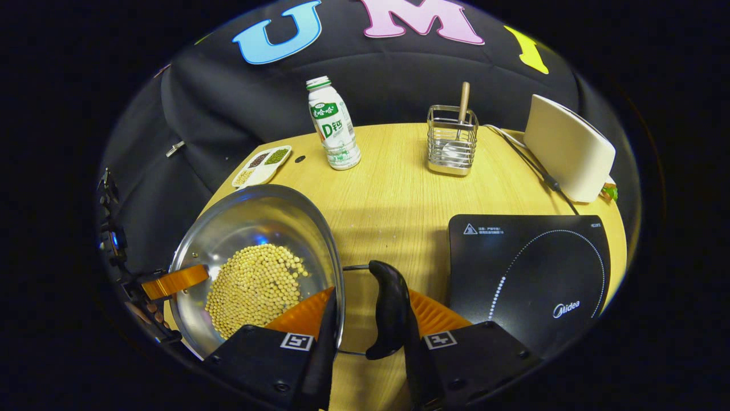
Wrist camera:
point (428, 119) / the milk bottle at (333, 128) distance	0.154 metres
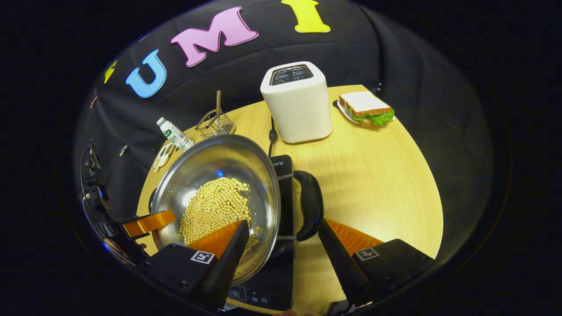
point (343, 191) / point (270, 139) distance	0.221 metres
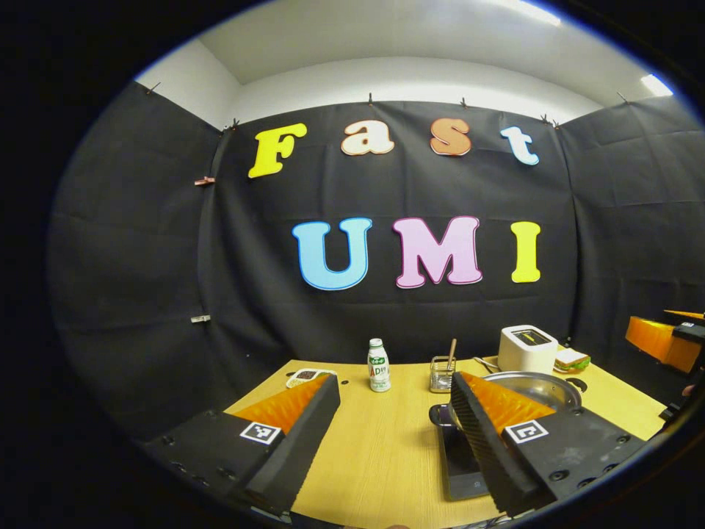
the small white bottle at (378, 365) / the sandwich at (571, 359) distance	0.630 metres
